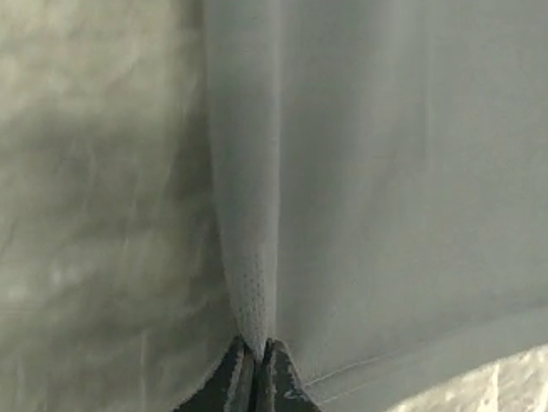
Operator: Can you tell how far the spot at (26, 17) is from the camera? Give it in centimetres. Format: JSON
Robot: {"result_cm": 15}
Operator: Guess how far the spot at (291, 142) is from the lens. Give it in centimetres. Format: JSON
Robot: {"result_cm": 19}
Operator: what depth is the spot at (318, 93) at
Give it in centimetres. Format: JSON
Robot: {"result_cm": 20}
Operator: Please report the distance between the lens and the spot at (66, 145). Give it in centimetres. Format: JSON
Robot: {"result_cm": 16}
